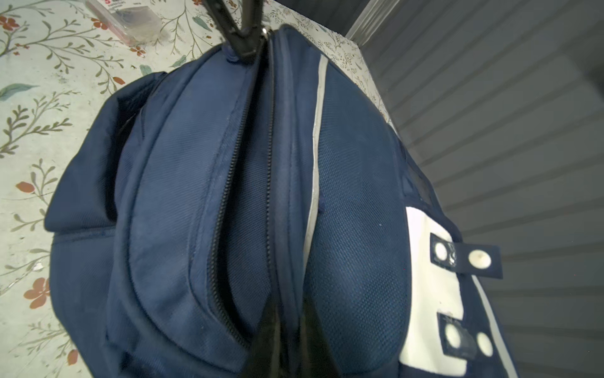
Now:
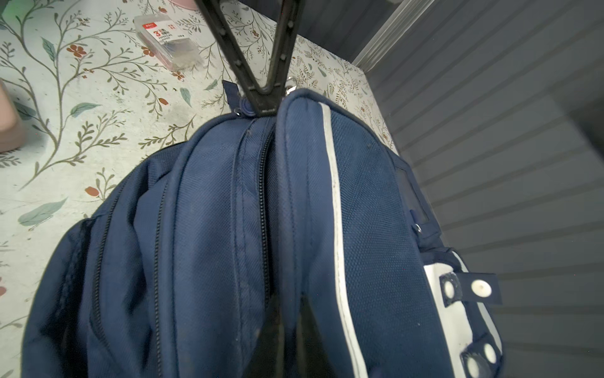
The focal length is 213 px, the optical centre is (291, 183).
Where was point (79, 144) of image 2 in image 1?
[9, 132]
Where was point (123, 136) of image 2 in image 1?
[66, 121]
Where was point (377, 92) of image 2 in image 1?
[373, 67]
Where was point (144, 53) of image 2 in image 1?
[95, 25]
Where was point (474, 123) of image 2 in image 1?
[478, 93]
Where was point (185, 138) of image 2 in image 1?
hidden
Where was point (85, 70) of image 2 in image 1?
[17, 46]
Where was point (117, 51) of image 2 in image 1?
[60, 23]
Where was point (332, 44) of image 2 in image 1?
[322, 16]
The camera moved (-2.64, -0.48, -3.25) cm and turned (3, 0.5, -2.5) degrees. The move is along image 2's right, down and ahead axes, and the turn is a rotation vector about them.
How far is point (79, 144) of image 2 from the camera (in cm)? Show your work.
In image 1: (9, 132)
Lens distortion: small
With the camera's turn undone = (9, 132) rotated by (-3, -0.5, 2.5) degrees = (10, 131)
Shift in x = 10 - 79 = -69 px
Pixels from centre = 10 - 291 = -281 px
Depth = (focal length × move right - pixels from centre × move ahead) / shift = (213 × (-2.64) - (-281) × (-3.25)) / (-69) = (-562.32 - 913.25) / (-69) = -1475.57 / (-69) = 21.4 cm
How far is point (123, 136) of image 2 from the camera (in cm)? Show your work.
In image 1: (66, 121)
Lens distortion: small
With the camera's turn undone = (66, 121) rotated by (-3, -0.5, 2.5) degrees = (68, 123)
Shift in x = 68 - 123 = -55 px
Pixels from centre = 68 - 291 = -223 px
Depth = (focal length × move right - pixels from centre × move ahead) / shift = (213 × (-2.64) - (-223) × (-3.25)) / (-55) = (-562.32 - 724.75) / (-55) = -1287.07 / (-55) = 23.4 cm
